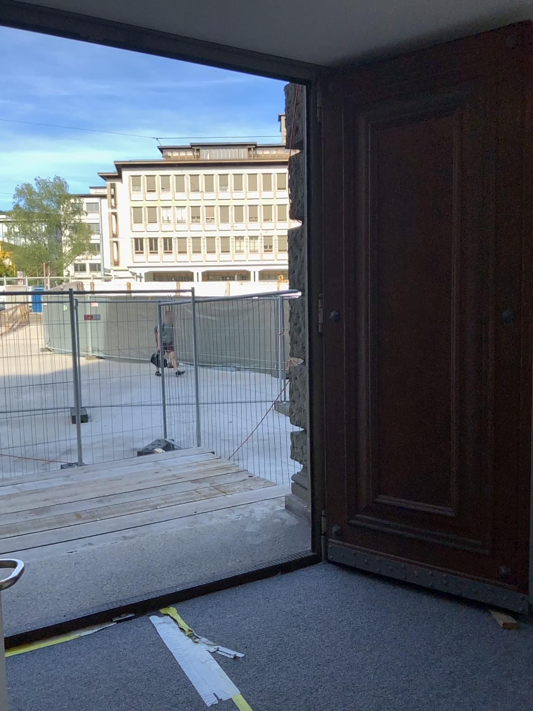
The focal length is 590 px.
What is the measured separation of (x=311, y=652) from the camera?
8.77 feet

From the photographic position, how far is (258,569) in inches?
136

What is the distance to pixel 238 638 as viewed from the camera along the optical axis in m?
2.79

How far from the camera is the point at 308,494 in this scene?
3.65 meters

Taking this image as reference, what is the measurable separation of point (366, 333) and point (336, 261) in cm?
46

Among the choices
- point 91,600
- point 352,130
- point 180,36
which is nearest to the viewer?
point 180,36

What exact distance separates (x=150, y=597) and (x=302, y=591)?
32.4 inches

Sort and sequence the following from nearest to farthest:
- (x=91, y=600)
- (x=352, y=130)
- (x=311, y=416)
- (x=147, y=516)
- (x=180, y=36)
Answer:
(x=180, y=36), (x=91, y=600), (x=352, y=130), (x=311, y=416), (x=147, y=516)

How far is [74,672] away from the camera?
2.57 m

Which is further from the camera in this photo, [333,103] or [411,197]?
[333,103]

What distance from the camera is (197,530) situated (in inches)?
160

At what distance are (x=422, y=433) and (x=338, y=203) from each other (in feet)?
4.49

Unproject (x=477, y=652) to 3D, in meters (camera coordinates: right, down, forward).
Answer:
(0.95, 1.37, 2.66)

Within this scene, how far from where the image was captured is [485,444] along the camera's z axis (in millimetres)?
2967

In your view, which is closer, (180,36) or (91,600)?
(180,36)

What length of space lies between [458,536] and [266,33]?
8.84ft

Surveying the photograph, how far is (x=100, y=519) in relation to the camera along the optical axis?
4.38 m

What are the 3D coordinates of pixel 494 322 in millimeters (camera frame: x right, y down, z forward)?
(1126, -126, 2918)

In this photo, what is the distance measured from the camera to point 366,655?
265 centimetres

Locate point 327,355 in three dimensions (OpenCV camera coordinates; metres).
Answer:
(0.37, 0.05, 3.50)

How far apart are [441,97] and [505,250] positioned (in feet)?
2.76

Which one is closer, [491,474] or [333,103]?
[491,474]

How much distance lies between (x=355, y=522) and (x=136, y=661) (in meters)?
1.41
